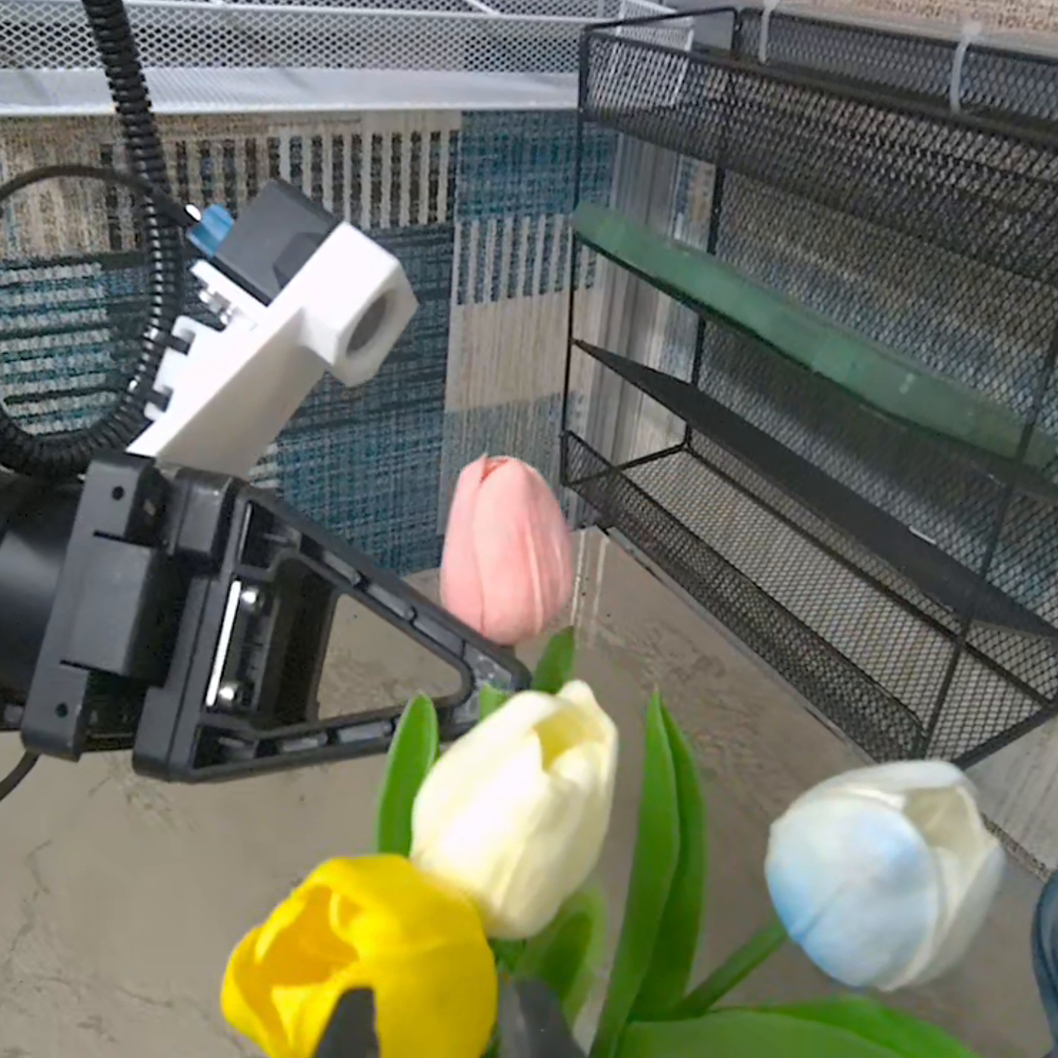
Question: Work out the camera-relative left/right, up/down and forward/back move that takes the white tulip at pixel (511, 811) to the spot where the yellow tulip at pixel (407, 948) is. (in m) Roughly is fine. Use signs: + is right and up and forward.
Answer: (-0.02, -0.01, -0.02)

Question: Which is true of the small pink tulip at pixel (511, 543) compared with the white tulip at pixel (511, 811): it is farther from the camera, or it is closer to the camera?
Answer: farther

Question: quick one: in the image, would the white tulip at pixel (511, 811) go down or up to get to the small pink tulip at pixel (511, 543)?
Answer: up

Question: Is the width of the small pink tulip at pixel (511, 543) shorter than 0.05 meters?
Answer: Yep

